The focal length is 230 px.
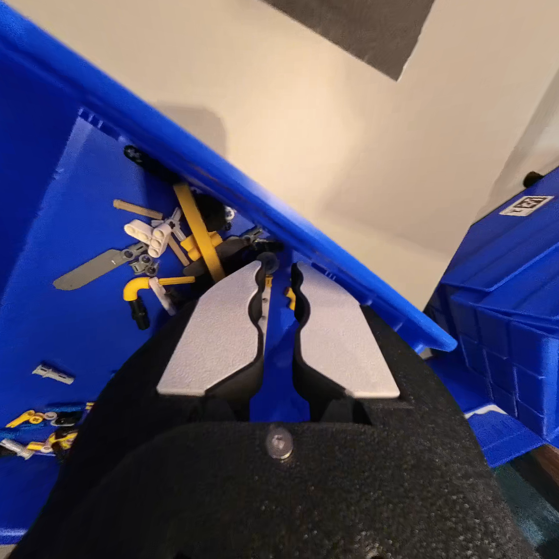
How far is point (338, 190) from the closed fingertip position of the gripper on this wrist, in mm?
79

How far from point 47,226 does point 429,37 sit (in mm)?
262

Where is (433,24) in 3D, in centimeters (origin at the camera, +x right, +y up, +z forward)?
(9.6, 15.9, 14.6)

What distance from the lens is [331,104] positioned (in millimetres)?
151

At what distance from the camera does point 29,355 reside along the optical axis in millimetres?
165

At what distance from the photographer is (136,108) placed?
0.173ft

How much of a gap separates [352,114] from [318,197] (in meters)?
0.056

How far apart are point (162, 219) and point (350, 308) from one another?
0.424 feet

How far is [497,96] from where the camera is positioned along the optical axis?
0.175 metres

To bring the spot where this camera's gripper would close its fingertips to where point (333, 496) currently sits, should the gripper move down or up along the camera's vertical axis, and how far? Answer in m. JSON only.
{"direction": "down", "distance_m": 0.048}

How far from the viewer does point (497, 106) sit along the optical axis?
0.178 m

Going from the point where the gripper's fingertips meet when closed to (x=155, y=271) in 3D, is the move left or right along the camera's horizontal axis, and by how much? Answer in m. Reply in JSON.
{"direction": "left", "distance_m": 0.084}

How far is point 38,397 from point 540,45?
451mm

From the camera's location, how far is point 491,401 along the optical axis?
1.044ft

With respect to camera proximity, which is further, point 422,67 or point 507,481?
point 507,481

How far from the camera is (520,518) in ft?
2.306

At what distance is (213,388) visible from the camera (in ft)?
0.210

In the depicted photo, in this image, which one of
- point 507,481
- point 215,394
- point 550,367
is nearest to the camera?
point 215,394

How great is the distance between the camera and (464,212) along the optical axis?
8.26 inches

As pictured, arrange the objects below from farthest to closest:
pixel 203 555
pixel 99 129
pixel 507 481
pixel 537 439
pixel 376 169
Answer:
pixel 507 481
pixel 537 439
pixel 376 169
pixel 99 129
pixel 203 555

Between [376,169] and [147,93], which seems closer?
[147,93]

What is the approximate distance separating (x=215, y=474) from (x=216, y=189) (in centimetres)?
8.8

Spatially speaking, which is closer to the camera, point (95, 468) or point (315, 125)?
point (95, 468)

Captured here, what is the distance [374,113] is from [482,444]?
2.013ft

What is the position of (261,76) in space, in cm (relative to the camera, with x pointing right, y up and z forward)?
(-1.1, 11.8, 13.6)

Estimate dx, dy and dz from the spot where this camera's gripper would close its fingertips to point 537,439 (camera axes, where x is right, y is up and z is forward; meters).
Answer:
(0.481, -0.307, 0.292)

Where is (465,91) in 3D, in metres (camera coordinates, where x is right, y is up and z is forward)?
(0.133, 0.134, 0.168)
